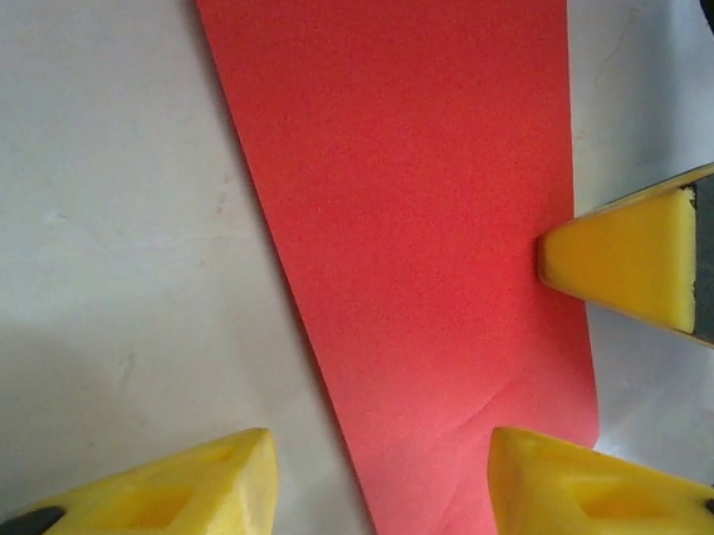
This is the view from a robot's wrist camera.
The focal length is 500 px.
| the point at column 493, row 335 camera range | 0.140 m |
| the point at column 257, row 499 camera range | 0.082 m |
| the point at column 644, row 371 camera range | 0.210 m |
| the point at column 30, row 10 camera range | 0.067 m |
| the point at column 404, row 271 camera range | 0.115 m |
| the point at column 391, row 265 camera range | 0.113 m |
